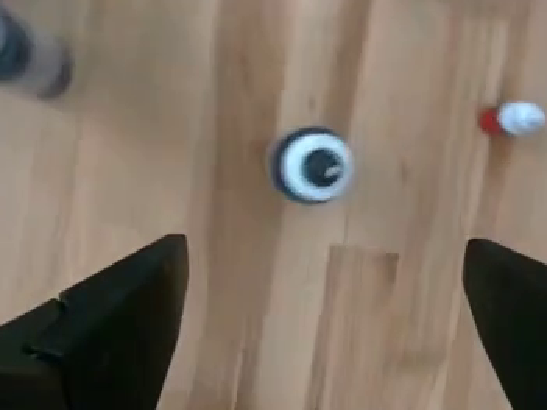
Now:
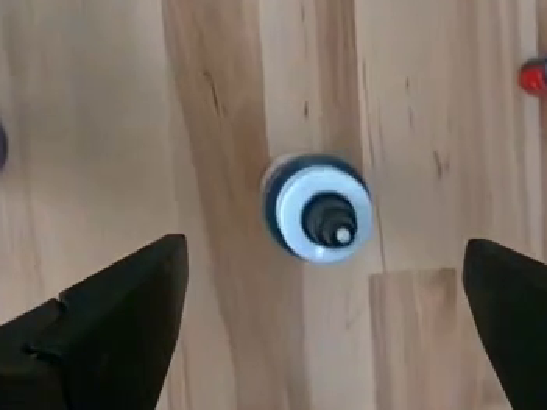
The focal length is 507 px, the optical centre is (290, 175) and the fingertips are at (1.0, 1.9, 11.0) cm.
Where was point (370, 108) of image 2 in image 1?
[360, 116]
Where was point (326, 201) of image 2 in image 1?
[323, 153]
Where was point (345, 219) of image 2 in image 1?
[335, 170]
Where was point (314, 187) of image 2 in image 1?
[318, 145]
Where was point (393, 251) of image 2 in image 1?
[354, 231]
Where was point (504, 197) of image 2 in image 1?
[448, 206]
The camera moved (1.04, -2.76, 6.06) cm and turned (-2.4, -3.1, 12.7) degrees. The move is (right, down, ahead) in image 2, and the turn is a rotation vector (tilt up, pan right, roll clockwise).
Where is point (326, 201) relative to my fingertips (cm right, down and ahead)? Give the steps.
Match in image 1: (323, 153)
Lens distortion: small
Corrected for the turn = (323, 153) rotated by (2.4, 3.1, -12.7) degrees = (343, 122)
Shift in y = 122 - 201 = -79 px
Pixels from centre = 122 - 175 = -53 px
Depth = (focal length × move down - pixels from centre × move ahead) / shift = (507 × (-2.76) - (-53) × 6.06) / (-79) = (-1399.32 - (-321.18)) / (-79) = -1078.14 / (-79) = 13.6 cm
Right of the camera = (x - centre x) × depth / focal length = (326 - 290) × 13.6 / 507 = 1.0 cm
Down from the camera = (y - centre y) × depth / focal length = (201 - 175) × 13.6 / 507 = 0.7 cm
Offset = (right, down, depth) - fingertips = (1.0, 0.7, 13.6) - (1.0, 1.9, 11.0) = (0.0, -1.2, 2.6) cm
Between the fingers? no
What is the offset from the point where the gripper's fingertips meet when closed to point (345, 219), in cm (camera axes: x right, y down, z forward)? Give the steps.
Match in image 1: (335, 170)
Lens distortion: small
Corrected for the turn = (335, 170) rotated by (2.4, 3.1, -12.7) degrees = (358, 136)
Shift in y = 136 - 219 = -83 px
Pixels from centre = 136 - 175 = -39 px
Depth = (focal length × move down - pixels from centre × move ahead) / shift = (507 × (-2.76) - (-39) × 6.06) / (-83) = (-1399.32 - (-236.34)) / (-83) = -1162.98 / (-83) = 14.0 cm
Right of the camera = (x - centre x) × depth / focal length = (345 - 290) × 14.0 / 507 = 1.5 cm
Down from the camera = (y - centre y) × depth / focal length = (219 - 175) × 14.0 / 507 = 1.2 cm
Offset = (right, down, depth) - fingertips = (1.5, 1.2, 14.0) - (1.0, 1.9, 11.0) = (0.5, -0.7, 3.0) cm
Between the fingers? no
